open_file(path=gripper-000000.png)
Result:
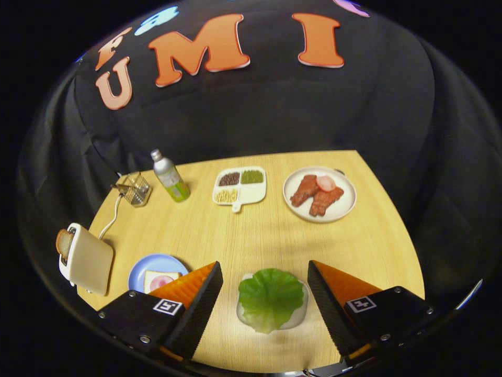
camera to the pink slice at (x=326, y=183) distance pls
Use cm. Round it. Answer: Around 43 centimeters.
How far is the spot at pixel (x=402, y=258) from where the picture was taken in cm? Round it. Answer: Around 25 centimeters.
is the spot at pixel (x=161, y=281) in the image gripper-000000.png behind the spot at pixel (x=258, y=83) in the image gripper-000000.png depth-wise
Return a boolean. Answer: False
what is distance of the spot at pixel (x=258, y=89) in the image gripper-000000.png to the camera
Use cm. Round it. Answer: Around 48 centimeters.
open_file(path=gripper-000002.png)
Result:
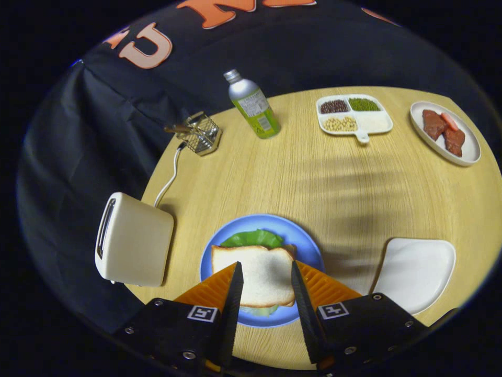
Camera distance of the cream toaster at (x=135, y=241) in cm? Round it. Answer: Around 28 centimeters.
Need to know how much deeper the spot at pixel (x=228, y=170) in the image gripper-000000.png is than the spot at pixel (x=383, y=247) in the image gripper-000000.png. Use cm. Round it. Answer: Around 33 centimeters.
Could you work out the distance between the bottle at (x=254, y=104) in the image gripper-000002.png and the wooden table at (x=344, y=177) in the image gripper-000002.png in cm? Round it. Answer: Around 23 centimeters.
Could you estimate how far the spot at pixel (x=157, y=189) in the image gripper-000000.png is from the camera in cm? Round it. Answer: Around 62 centimeters.
